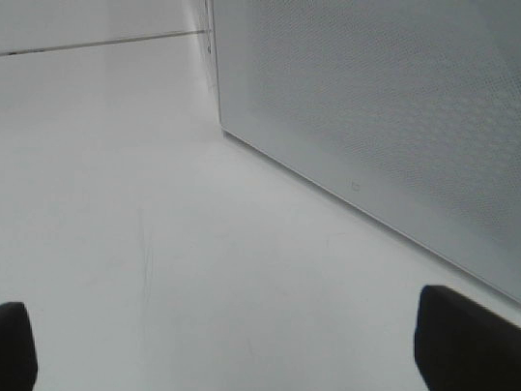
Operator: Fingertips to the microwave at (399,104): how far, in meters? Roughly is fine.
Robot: about 0.27 m
